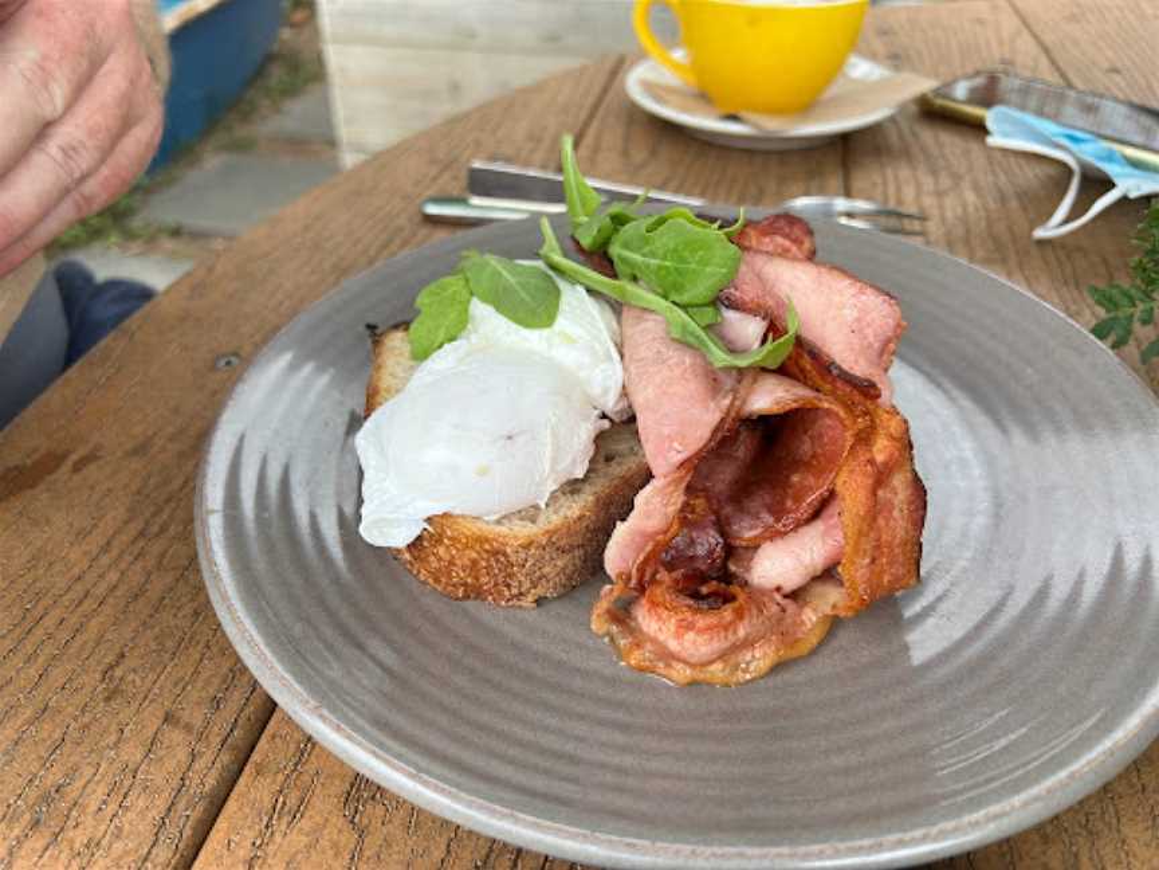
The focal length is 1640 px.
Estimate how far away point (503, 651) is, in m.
0.462
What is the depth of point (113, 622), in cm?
48.5
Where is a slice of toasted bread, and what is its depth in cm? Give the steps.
Pixel: (526, 532)
Opposite edges: (365, 414), (601, 559)
Span in the image = sqrt((601 - 365)^2 + (559 - 414)^2) = 277 px
True span ≈ 8.3 cm
Depth = focal length * true span / span in the image = 1640 * 8.3 / 277 = 49.1 cm
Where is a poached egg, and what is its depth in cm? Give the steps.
Pixel: (491, 419)
Opposite edges: (360, 526), (617, 328)
Span in the image = sqrt((617 - 360)^2 + (526 - 328)^2) = 324 px
True span ≈ 9.7 cm
Depth = focal length * true span / span in the image = 1640 * 9.7 / 324 = 49.1 cm
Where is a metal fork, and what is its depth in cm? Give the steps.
Pixel: (547, 198)
Opposite edges: (423, 202), (922, 218)
Span in the image = sqrt((922 - 423)^2 + (218 - 202)^2) = 499 px
True span ≈ 19.8 cm
Depth = focal length * true span / span in the image = 1640 * 19.8 / 499 = 65.1 cm
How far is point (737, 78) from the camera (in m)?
0.707
